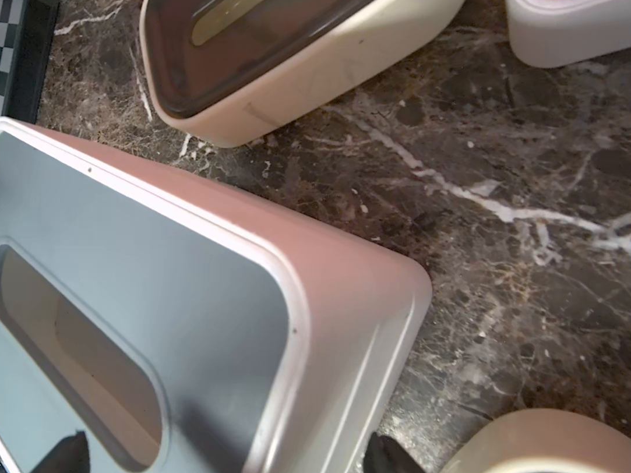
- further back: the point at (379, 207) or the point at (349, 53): point at (379, 207)
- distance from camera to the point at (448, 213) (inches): 10
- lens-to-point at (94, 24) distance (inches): 15
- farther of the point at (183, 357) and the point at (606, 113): point at (606, 113)
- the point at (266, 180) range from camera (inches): 12
